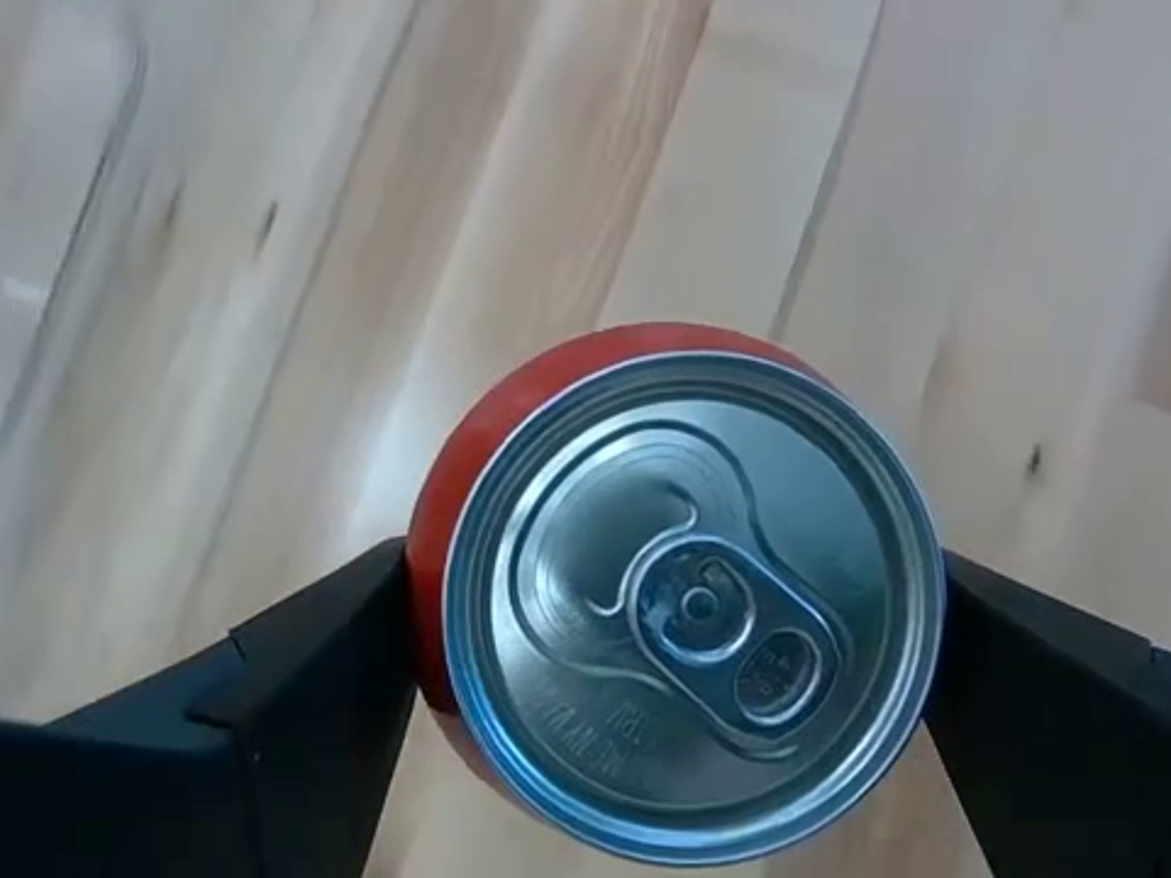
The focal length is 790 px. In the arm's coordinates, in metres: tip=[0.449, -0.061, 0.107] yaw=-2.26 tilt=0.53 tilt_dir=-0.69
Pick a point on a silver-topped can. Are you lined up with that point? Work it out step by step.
Silver-topped can: at (676, 581)
Spot straight below the gripper: (663, 584)
Offset right in the image ≈ -0.001 m
Offset up in the image ≈ -0.001 m
Image right, in the arm's axes = (cos(yaw), sin(yaw)) = (cos(-2.26), sin(-2.26)) = (-0.636, -0.772)
Image up, in the arm's axes = (-sin(yaw), cos(yaw)) = (0.772, -0.636)
Move = offset right × image right + offset up × image up = -0.001 × (-0.636, -0.772) + (-0.001) × (0.772, -0.636) = (0.000, 0.001) m
Target = tip + move = (0.449, -0.061) + (0.000, 0.001) = (0.449, -0.060) m
Length of the move = √(0.000² + 0.001²) = 0.001 m
Lined up (within 0.02 m)? 0.001 < 0.02, so yes
